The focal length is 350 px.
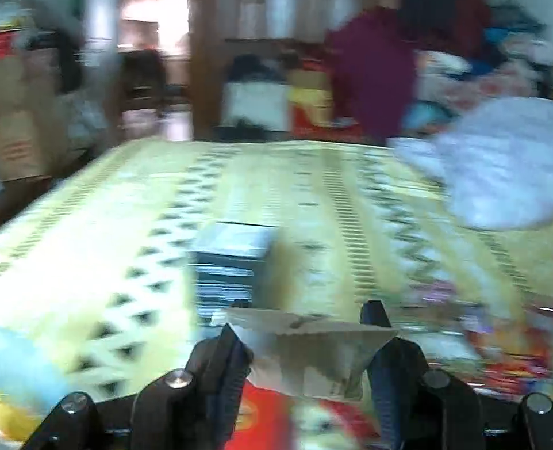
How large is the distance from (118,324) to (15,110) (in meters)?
1.380

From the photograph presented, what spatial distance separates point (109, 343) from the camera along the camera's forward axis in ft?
1.443

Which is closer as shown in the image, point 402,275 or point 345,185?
point 402,275

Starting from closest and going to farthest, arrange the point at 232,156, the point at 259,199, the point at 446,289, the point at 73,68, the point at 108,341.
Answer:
the point at 108,341 < the point at 446,289 < the point at 259,199 < the point at 232,156 < the point at 73,68

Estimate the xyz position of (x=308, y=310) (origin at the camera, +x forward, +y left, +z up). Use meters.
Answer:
(0.529, -0.049, -0.131)

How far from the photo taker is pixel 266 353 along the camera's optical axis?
0.326ft

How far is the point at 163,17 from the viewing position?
227.4cm

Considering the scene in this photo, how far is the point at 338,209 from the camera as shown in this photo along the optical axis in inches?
32.85

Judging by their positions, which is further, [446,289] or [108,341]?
[446,289]

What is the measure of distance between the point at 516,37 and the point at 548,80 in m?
0.284

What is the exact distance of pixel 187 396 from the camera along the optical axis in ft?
0.241

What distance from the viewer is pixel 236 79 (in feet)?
5.875

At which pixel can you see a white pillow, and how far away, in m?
(538, 167), 0.731 m

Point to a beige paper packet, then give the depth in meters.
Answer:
(314,351), 0.097 meters

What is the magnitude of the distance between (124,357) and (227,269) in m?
0.227

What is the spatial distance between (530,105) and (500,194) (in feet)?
2.113

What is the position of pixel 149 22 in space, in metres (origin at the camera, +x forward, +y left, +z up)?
(2.303, 1.015, 1.570)

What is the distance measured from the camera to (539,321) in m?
0.440

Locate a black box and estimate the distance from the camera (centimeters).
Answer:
[233,264], 33.3 centimeters

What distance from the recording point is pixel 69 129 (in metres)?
1.616
